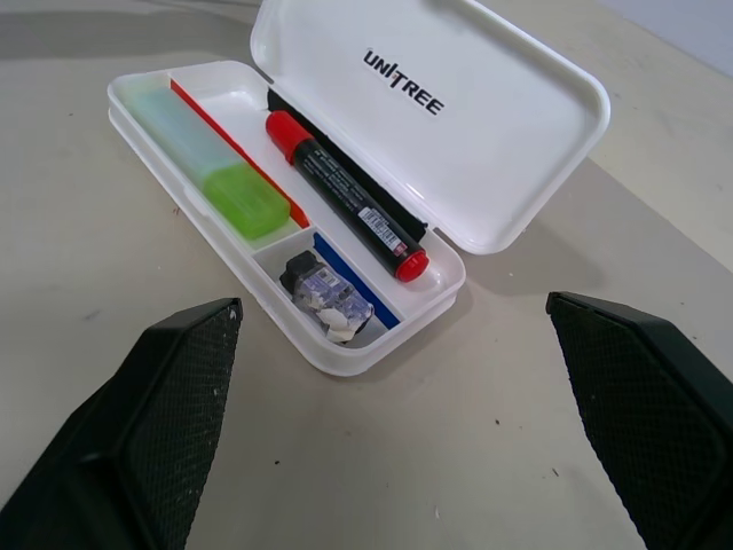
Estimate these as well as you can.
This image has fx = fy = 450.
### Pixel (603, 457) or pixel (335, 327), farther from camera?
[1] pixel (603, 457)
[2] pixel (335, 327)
2

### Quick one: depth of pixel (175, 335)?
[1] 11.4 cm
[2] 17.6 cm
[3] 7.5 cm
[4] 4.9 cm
3

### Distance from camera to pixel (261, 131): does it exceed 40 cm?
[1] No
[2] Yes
1

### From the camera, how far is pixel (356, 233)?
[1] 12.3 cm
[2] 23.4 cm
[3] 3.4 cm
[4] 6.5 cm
2

